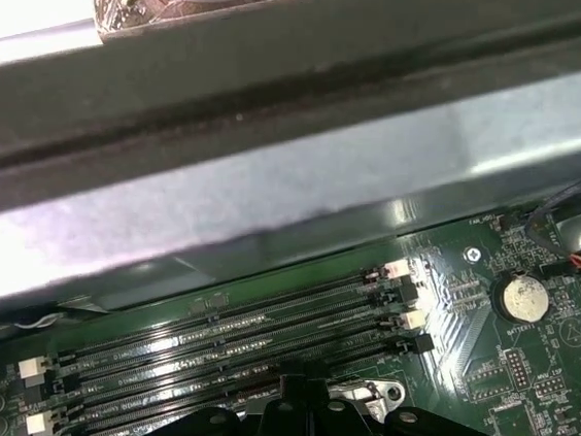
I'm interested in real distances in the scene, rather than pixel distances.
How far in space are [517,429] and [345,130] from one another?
0.19m

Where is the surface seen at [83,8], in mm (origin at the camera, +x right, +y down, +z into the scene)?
(-117, -119, 227)

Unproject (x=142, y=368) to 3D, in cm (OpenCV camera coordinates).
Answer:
(-6.3, 6.4, 16.9)

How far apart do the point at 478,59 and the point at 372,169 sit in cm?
1.4

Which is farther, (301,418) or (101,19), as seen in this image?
(101,19)

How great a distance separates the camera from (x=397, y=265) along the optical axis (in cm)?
16.7

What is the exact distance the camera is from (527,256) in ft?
0.62

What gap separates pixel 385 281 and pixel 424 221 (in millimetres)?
31

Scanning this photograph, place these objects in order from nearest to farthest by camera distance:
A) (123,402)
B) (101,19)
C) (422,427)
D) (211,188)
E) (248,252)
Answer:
(211,188), (422,427), (248,252), (123,402), (101,19)

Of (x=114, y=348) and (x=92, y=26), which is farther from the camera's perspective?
(x=92, y=26)

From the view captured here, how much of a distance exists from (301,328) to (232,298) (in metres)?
0.03

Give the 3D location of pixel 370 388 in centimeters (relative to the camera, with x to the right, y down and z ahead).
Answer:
(3.3, 7.1, 16.9)

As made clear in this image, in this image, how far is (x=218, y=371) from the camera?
0.560 ft

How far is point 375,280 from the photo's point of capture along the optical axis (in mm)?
176

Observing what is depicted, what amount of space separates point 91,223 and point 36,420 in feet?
0.52

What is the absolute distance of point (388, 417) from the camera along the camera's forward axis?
108mm

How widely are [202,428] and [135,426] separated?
8.6 cm

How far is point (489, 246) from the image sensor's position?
189 millimetres

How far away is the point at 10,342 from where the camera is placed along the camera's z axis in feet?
0.56

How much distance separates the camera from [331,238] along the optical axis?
0.498 ft

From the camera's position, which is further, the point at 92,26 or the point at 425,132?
the point at 92,26

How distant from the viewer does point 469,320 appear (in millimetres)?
181

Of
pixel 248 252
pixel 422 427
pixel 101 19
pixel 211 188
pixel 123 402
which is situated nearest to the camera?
pixel 211 188
